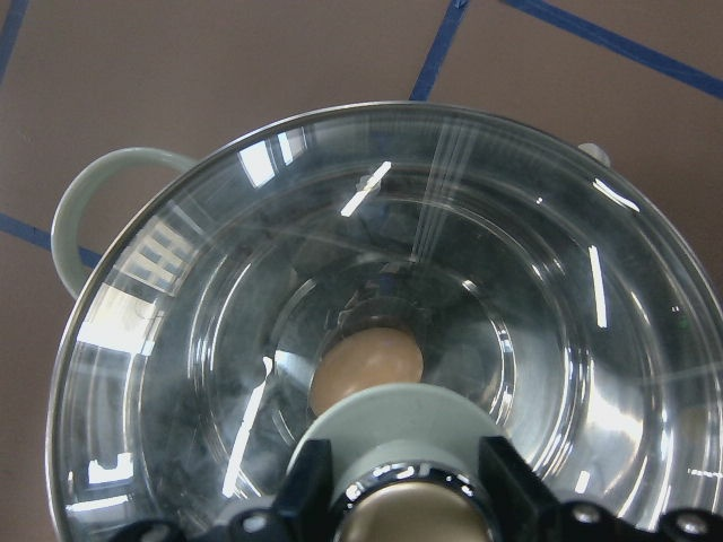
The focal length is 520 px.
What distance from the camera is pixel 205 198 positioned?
0.185 m

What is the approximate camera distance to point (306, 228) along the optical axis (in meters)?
0.222

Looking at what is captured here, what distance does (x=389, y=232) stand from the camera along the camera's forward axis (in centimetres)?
23.6

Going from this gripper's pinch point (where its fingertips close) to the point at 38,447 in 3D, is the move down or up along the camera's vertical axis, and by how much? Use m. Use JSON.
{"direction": "down", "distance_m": 0.055}

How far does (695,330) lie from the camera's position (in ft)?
0.607

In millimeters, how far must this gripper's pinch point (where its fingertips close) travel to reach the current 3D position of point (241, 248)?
106

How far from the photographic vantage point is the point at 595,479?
0.744 ft

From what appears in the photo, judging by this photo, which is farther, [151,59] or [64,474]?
[151,59]

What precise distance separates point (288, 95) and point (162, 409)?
0.192 meters

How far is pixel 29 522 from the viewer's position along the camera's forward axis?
336 mm

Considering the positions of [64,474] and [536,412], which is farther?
[536,412]

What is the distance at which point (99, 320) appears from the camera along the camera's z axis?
0.181 metres

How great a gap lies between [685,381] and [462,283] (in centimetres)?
10.1

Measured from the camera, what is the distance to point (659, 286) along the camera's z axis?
0.612 feet

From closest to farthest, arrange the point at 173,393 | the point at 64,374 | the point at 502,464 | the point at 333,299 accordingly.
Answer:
the point at 502,464 → the point at 64,374 → the point at 173,393 → the point at 333,299

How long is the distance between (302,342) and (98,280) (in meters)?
0.101

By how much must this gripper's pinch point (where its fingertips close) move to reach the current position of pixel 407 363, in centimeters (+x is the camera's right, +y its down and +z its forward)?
(0.9, -1.1, 10.6)

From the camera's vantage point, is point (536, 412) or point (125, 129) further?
point (125, 129)

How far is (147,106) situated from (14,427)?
22.0 centimetres

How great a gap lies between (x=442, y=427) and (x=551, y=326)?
12.3cm

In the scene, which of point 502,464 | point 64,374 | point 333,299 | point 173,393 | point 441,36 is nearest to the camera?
point 502,464

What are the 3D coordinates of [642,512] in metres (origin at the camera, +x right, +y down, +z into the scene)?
(0.106, 0.095, 0.202)

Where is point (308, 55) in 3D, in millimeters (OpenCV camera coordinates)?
(-35, -125, 308)

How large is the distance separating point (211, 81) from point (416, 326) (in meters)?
0.189

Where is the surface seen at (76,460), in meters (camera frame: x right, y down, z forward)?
(-0.103, 0.068, 0.183)

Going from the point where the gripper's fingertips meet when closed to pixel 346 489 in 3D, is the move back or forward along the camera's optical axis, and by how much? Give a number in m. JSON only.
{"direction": "back", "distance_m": 0.034}

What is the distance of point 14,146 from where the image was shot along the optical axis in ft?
1.035
